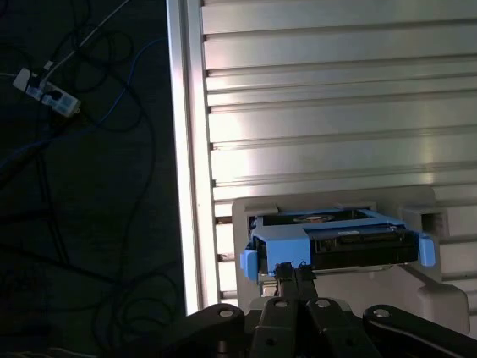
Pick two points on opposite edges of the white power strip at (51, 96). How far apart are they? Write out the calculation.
True size ≈ 23.2 cm
Edge pixels: (17, 76), (78, 112)
Apparent size = √((78 − 17)² + (112 − 76)²) = 71 px
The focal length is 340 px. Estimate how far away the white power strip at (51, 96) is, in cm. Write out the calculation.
Distance = focal length × true size ÷ apparent size = 340 × 23.2 ÷ 71 = 111.1 cm
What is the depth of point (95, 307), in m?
1.147
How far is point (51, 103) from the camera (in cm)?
113.0
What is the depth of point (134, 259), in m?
1.153
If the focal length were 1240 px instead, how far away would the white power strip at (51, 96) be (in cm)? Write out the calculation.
Distance = focal length × true size ÷ apparent size = 1240 × 23.2 ÷ 71 = 405.2 cm
